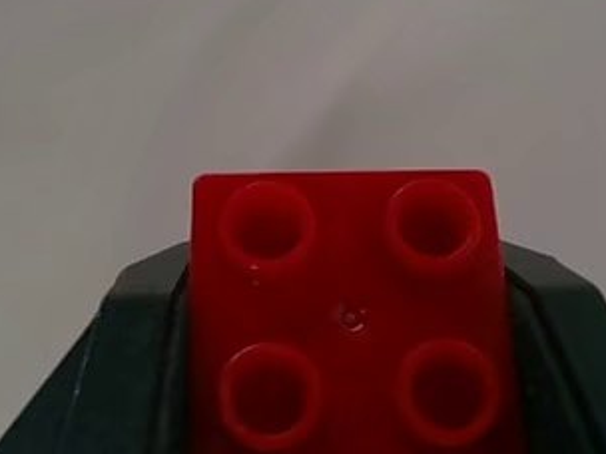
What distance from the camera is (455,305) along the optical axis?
0.08m

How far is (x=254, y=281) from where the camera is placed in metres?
0.08

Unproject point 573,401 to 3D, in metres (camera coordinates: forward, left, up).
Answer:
(0.066, -0.023, -0.015)

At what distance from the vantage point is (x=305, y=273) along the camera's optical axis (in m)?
0.08

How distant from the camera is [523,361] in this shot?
7.5 cm

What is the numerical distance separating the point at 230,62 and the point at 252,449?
4.41 inches

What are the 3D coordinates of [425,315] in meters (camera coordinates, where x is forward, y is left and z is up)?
(0.078, -0.012, -0.009)

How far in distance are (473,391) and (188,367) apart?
2.7 centimetres

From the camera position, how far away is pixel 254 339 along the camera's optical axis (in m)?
0.08

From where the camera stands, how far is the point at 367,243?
3.13 inches

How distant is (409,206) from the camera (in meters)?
0.08

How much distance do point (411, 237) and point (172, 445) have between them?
0.03 metres

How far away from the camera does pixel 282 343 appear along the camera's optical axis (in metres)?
0.08

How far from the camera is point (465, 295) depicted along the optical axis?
3.08 inches

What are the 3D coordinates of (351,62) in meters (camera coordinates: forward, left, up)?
(0.169, -0.011, 0.036)
